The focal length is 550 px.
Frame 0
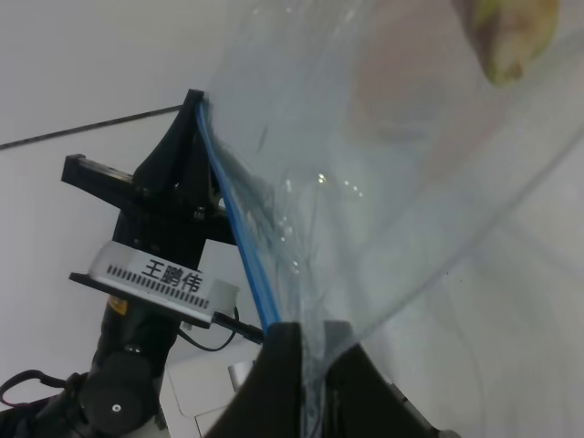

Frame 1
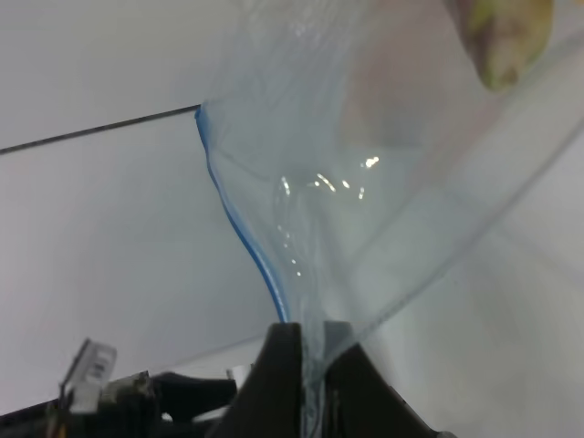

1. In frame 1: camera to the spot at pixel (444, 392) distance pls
About 41.7 centimetres.
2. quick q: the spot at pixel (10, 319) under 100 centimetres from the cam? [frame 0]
yes
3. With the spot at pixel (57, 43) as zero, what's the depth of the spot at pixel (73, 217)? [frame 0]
10.2 centimetres.
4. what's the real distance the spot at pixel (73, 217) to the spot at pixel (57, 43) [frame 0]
Roughly 21.5 centimetres in a straight line.
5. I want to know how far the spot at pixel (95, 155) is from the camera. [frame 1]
Around 68.7 centimetres.
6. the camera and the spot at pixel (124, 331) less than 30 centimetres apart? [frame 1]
no
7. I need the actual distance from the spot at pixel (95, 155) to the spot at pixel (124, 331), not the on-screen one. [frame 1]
The distance is about 25.4 centimetres.
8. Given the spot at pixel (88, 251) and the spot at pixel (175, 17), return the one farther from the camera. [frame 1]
The spot at pixel (88, 251) is deeper.
